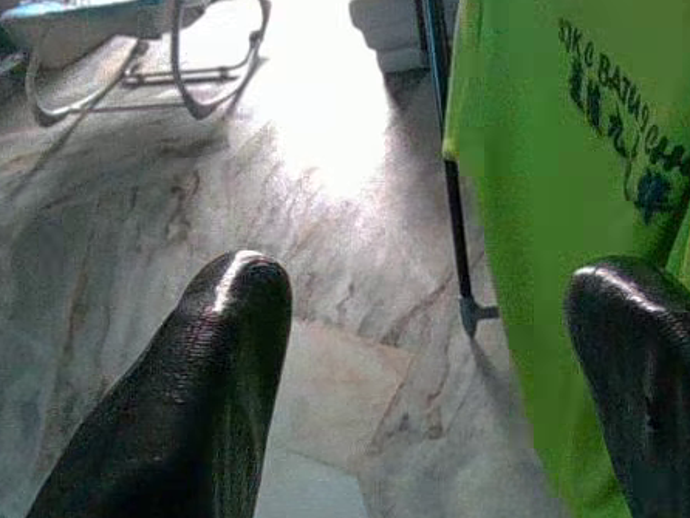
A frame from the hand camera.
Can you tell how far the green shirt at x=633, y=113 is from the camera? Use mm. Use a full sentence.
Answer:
The green shirt at x=633, y=113 has a depth from the camera of 274 mm.
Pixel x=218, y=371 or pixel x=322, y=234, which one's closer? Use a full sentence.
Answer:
Looking at pixel x=322, y=234 and pixel x=218, y=371, what sits nearer the lens is pixel x=218, y=371.
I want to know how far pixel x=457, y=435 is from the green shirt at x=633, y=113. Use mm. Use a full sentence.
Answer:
The Euclidean distance from pixel x=457, y=435 to the green shirt at x=633, y=113 measures 634 mm.
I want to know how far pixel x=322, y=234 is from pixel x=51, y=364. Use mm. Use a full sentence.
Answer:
The distance separating pixel x=322, y=234 and pixel x=51, y=364 is roughly 501 mm.
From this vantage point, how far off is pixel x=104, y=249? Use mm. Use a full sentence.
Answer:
Along the camera's viewing axis, pixel x=104, y=249 is 1258 mm out.
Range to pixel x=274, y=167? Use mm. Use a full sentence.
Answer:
Pixel x=274, y=167 appears at a camera distance of 1331 mm.
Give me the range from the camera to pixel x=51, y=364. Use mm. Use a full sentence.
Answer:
Measured from the camera, pixel x=51, y=364 is 1073 mm away.
